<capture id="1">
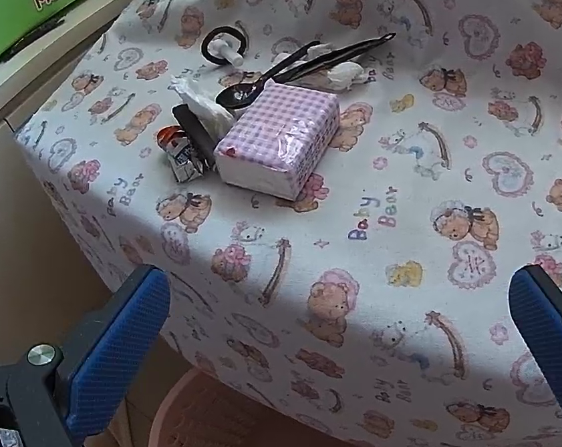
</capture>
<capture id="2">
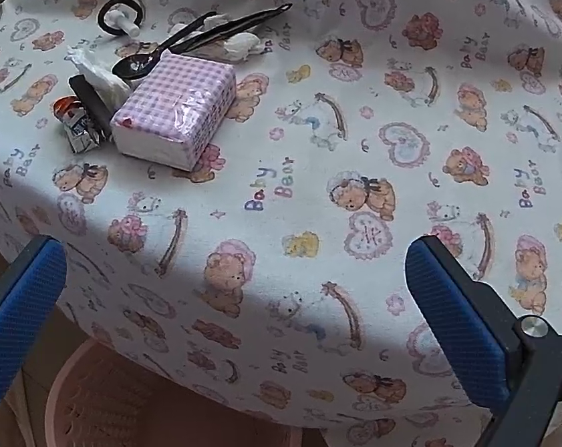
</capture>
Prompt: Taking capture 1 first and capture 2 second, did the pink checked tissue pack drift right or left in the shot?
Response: left

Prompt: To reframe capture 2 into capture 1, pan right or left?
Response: left

